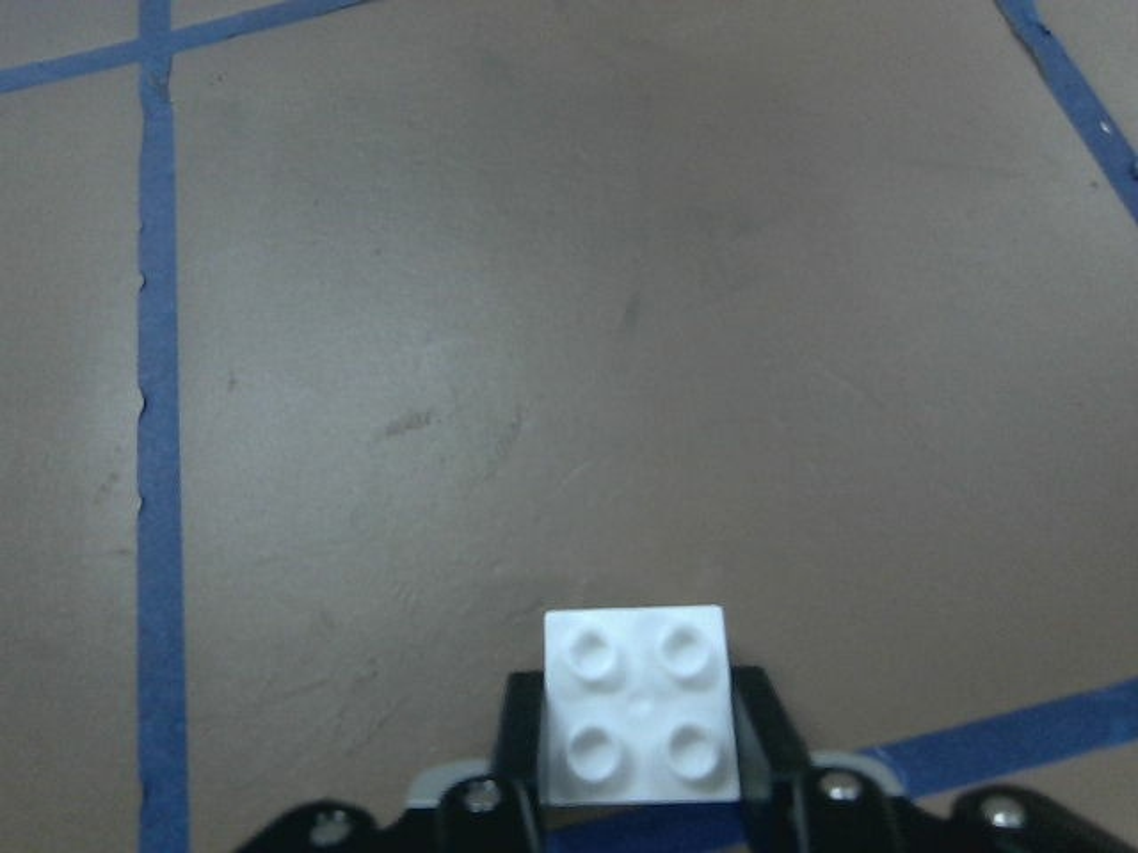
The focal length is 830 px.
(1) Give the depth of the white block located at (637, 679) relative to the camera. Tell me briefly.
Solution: About 147 millimeters.
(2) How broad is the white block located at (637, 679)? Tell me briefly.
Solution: 32 millimeters
